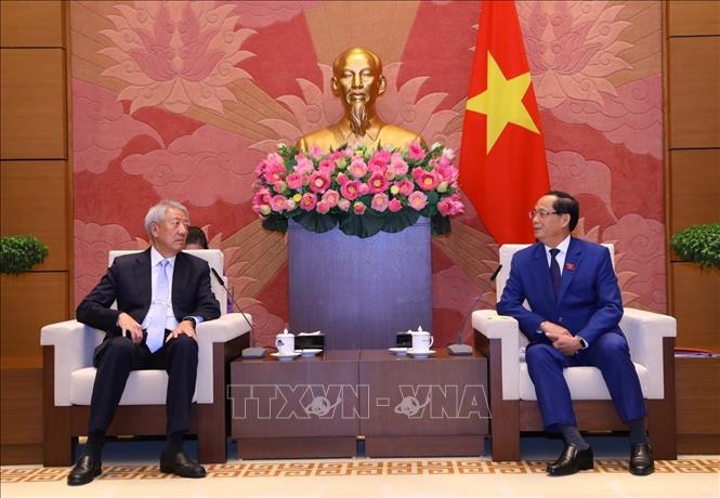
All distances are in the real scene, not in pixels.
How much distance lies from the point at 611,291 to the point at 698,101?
6.88ft

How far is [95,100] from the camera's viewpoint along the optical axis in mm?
5117

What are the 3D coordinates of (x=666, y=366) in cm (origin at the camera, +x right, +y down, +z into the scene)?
(124, 48, 328)

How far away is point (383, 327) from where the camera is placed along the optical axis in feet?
13.4

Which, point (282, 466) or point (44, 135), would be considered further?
point (44, 135)

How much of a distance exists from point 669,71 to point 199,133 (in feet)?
9.64

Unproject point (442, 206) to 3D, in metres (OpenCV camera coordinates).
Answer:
(0.40, -0.21, 3.95)

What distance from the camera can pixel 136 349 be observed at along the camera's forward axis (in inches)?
131

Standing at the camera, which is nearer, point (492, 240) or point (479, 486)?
point (479, 486)

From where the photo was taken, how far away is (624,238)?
16.6 ft

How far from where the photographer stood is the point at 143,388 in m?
3.29

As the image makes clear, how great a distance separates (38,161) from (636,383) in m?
3.75

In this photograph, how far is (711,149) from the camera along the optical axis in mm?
4898

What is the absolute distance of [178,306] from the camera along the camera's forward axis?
3479 millimetres

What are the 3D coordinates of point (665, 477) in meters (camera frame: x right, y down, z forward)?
(1.14, 0.86, 3.02)

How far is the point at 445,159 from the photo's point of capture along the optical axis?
402 centimetres

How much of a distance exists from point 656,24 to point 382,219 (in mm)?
2343

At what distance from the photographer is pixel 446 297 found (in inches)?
200

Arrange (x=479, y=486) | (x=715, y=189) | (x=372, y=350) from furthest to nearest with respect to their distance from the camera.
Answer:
1. (x=715, y=189)
2. (x=372, y=350)
3. (x=479, y=486)

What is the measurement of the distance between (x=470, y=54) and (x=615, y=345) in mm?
2521

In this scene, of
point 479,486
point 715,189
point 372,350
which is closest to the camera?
point 479,486

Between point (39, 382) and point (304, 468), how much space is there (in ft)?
3.83
